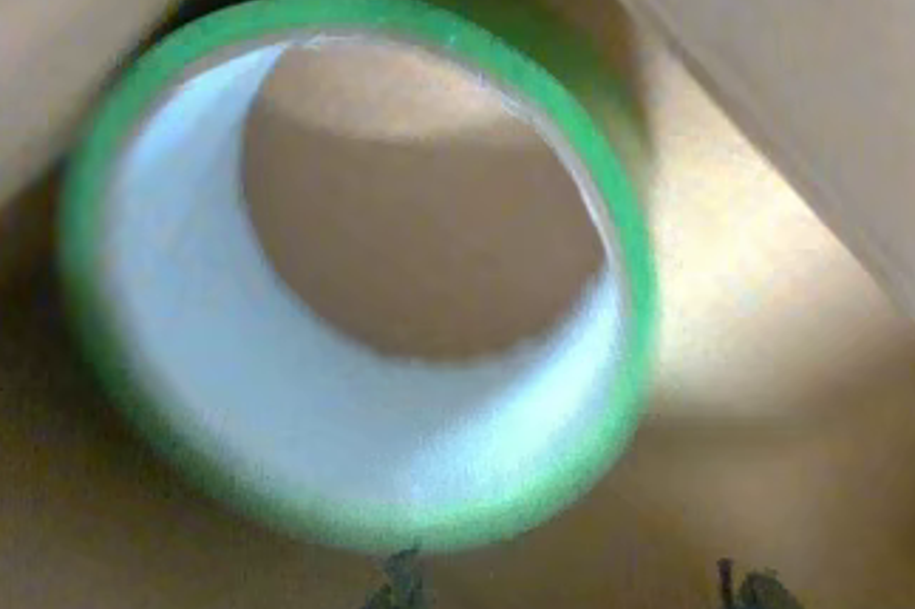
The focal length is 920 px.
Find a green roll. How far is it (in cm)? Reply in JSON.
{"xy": [381, 451], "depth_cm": 17.4}
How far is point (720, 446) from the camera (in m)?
0.198
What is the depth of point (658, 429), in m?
0.198
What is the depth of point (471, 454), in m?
0.173
